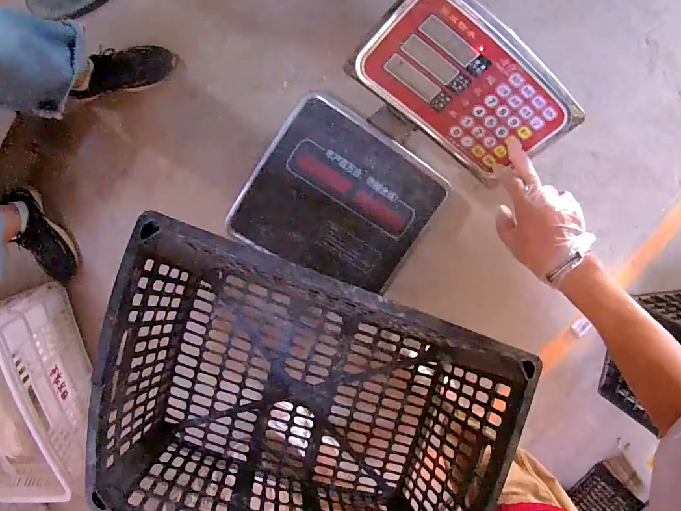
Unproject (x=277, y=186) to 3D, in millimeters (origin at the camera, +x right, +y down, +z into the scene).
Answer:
(-116, -124, 713)

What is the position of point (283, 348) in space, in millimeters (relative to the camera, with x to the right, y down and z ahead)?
(-98, 152, 658)

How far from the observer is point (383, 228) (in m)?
0.736

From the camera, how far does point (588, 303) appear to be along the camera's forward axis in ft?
1.094

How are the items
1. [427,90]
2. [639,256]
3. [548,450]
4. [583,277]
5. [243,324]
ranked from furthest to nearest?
1. [548,450]
2. [639,256]
3. [243,324]
4. [427,90]
5. [583,277]

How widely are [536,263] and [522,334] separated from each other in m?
0.685

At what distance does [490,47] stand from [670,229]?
1068 millimetres

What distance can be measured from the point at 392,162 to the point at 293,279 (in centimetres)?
26.8

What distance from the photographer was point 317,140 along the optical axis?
2.260 ft

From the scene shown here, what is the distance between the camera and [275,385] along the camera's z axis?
2.138 ft

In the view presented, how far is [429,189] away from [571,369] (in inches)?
29.63

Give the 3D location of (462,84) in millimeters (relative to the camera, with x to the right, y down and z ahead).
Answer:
(121, -190, 394)

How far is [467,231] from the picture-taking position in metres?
0.860

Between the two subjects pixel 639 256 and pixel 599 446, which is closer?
pixel 639 256

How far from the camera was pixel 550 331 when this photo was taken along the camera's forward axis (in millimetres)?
981

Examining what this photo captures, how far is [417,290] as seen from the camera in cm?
88.6

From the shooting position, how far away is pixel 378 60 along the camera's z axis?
410 millimetres

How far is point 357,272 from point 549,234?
0.425 metres

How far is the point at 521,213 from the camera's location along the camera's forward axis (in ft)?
1.294

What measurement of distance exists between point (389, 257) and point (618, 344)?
0.483 m

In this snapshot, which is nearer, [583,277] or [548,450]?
[583,277]

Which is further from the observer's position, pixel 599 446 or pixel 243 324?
pixel 599 446

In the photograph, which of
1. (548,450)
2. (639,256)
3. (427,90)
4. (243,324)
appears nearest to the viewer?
(427,90)
